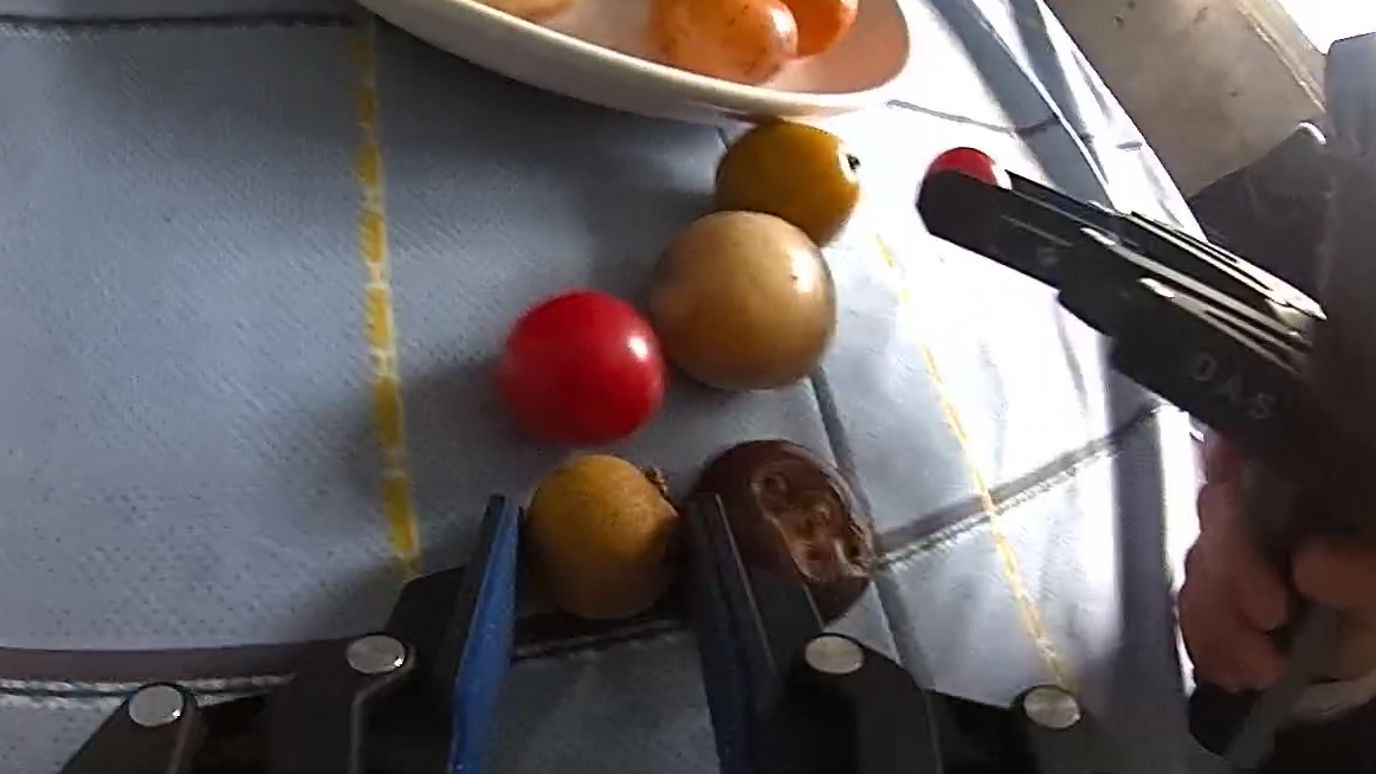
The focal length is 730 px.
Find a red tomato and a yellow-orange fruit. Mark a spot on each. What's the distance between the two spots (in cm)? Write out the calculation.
Red tomato: pixel (580, 366), depth ~ 12.9 cm
Yellow-orange fruit: pixel (787, 179), depth ~ 17.2 cm
Difference across the image ~ 6.6 cm
Depth difference = 17.2 - 12.9 = 4.3 cm
Total distance = sqrt(difference across the image**2 + depth difference**2) = sqrt(6.6**2 + 4.3**2) = 7.9 cm
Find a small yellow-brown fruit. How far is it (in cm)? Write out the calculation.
Pixel: (601, 537)
Edge pixels: (589, 621), (610, 455)
Size in the image = sqrt((610 - 589)**2 + (621 - 455)**2) = 167 px
True size ~ 2.9 cm
Distance from the camera = focal length * true size / size in the image = 730 * 2.9 / 167 = 12.7 cm
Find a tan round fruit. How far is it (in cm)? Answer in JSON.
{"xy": [743, 301], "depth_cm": 14.8}
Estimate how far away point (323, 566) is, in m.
0.12
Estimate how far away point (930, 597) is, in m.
0.16
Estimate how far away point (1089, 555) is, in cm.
18.9
